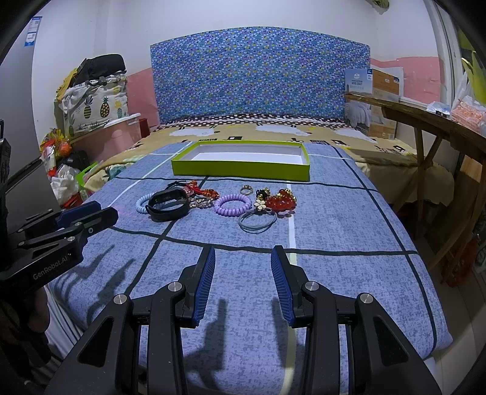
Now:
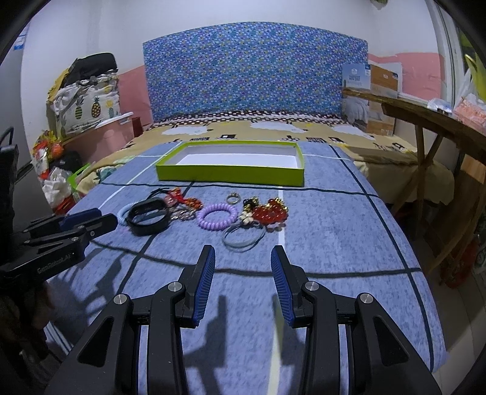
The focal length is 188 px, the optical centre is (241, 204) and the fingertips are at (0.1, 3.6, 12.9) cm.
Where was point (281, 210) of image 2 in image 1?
[291, 199]
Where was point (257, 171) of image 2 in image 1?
[267, 166]
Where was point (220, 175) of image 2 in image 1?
[233, 170]
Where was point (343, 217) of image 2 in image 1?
[345, 207]
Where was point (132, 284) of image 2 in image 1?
[155, 262]
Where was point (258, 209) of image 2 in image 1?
[270, 198]
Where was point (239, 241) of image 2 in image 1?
[254, 224]
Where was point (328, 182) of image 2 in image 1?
[331, 178]
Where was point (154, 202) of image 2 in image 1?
[173, 191]
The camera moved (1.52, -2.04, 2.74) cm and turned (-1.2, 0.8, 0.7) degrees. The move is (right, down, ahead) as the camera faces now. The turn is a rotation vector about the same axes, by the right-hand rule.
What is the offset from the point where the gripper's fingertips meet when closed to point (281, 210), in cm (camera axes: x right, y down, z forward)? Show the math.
Match in image 1: (291, 199)
Lens distortion: small
Corrected for the turn = (291, 199) rotated by (1.2, -0.8, -0.7) degrees = (288, 194)
Parallax in y = 194 - 210 = -16 px
Pixels from centre = 194 - 204 = -10 px
Depth = (focal length * move down - pixels from centre * move ahead) / parallax = (188 * (-2.04) - (-10) * 2.74) / (-16) = (-383.52 - (-27.4)) / (-16) = -356.12 / (-16) = 22.3 cm
Right of the camera = (x - centre x) * depth / focal length = (281 - 241) * 22.3 / 188 = 4.7 cm
Down from the camera = (y - centre y) * depth / focal length = (210 - 204) * 22.3 / 188 = 0.7 cm
Offset = (right, down, depth) - fingertips = (4.7, 0.7, 22.3) - (0.1, 3.6, 12.9) = (4.6, -2.9, 9.4) cm
Is that point where the fingertips would close? no
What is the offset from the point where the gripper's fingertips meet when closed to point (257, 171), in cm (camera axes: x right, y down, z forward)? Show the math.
Match in image 1: (267, 166)
Lens distortion: small
Corrected for the turn = (267, 166) rotated by (1.2, -0.8, -0.7) degrees = (264, 162)
Parallax in y = 162 - 171 = -9 px, too small to triangulate
Estimated depth ~ 30.4 cm
Right of the camera = (x - centre x) * depth / focal length = (257 - 241) * 30.4 / 188 = 2.6 cm
Down from the camera = (y - centre y) * depth / focal length = (171 - 204) * 30.4 / 188 = -5.3 cm
Offset = (right, down, depth) - fingertips = (2.6, -5.3, 30.4) - (0.1, 3.6, 12.9) = (2.5, -8.9, 17.5) cm
Is that point where the fingertips would close? no
